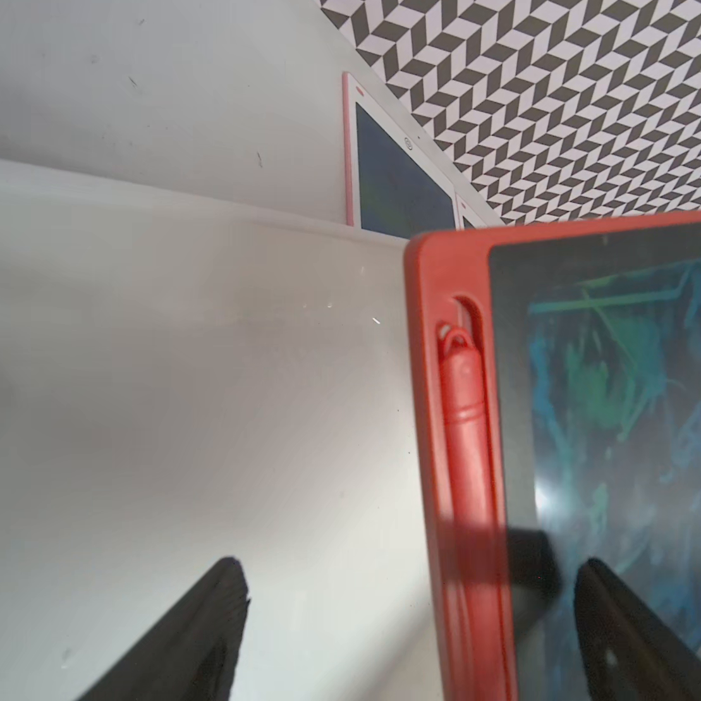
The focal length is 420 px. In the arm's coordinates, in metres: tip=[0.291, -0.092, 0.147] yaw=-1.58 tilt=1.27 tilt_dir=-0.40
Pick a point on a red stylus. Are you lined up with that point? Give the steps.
Red stylus: at (464, 442)
Spot straight below the gripper: (371, 573)
Gap right in the image ≈ -0.015 m (measured parallel to the ground, though from here the point appears right of the landing spot)
Gap up in the image ≈ 0.015 m
Image right, in the arm's axes = (cos(yaw), sin(yaw)) = (cos(-1.58), sin(-1.58)) = (-0.009, -1.000)
Image up, in the arm's axes = (-sin(yaw), cos(yaw)) = (1.000, -0.009)
Move = gap right × image right + gap up × image up = -0.015 × (-0.009, -1.000) + 0.015 × (1.000, -0.009) = (0.015, 0.015) m
Goal = tip + move = (0.291, -0.092) + (0.015, 0.015) = (0.306, -0.077) m
Distance to move = √(0.015² + 0.015²) = 0.021 m
Lined up (within 0.02 m)? 0.021 ≥ 0.02, so no
